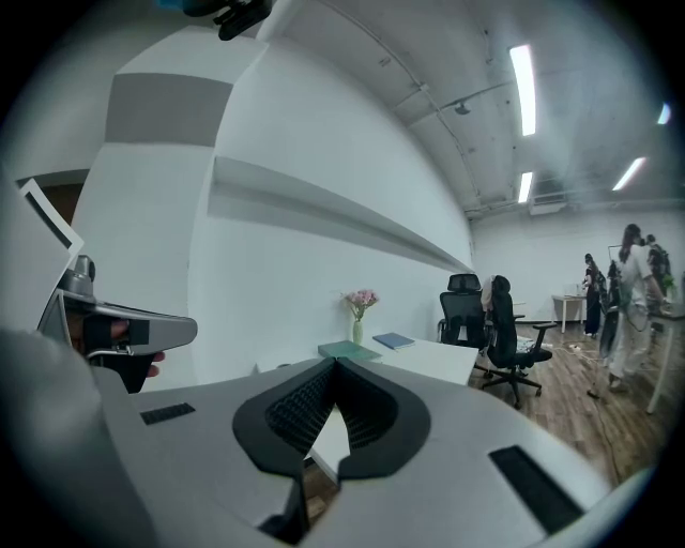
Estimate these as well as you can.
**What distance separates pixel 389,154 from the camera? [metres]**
1.03m

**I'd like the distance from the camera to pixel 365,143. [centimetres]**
85cm

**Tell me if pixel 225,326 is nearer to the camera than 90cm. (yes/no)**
Yes

